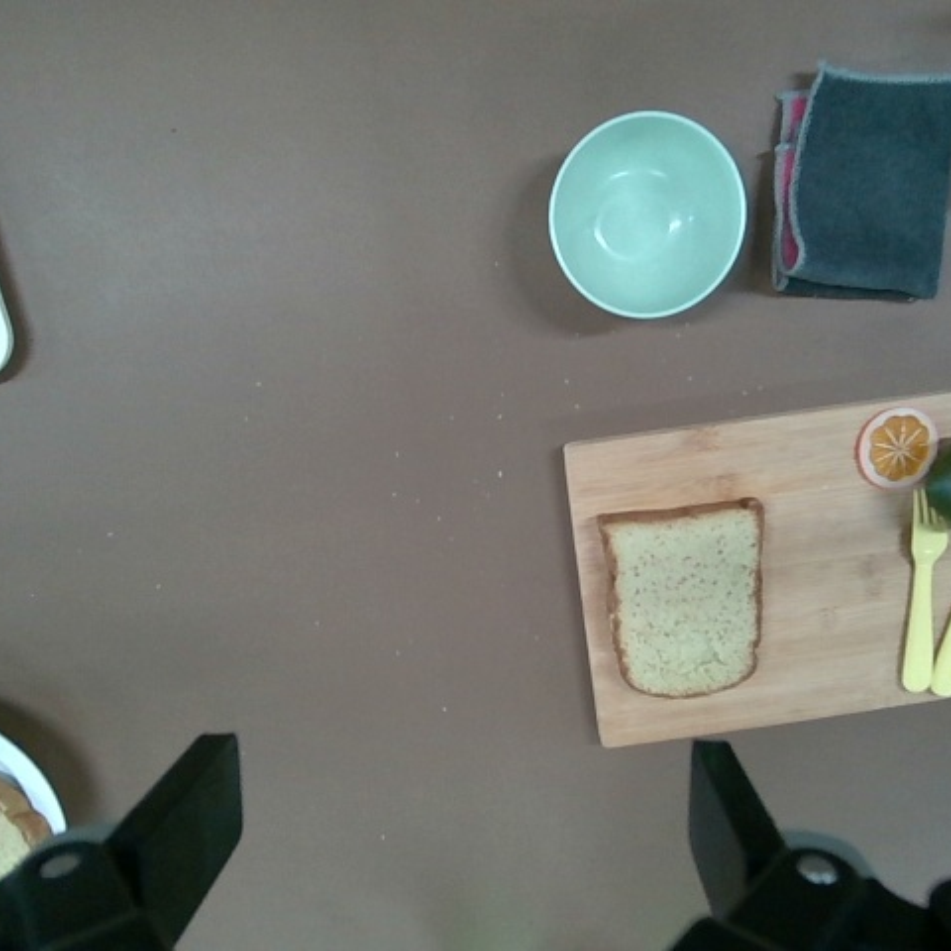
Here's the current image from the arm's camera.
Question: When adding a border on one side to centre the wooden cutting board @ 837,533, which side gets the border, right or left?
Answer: right

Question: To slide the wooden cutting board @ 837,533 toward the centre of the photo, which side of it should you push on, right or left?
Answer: right

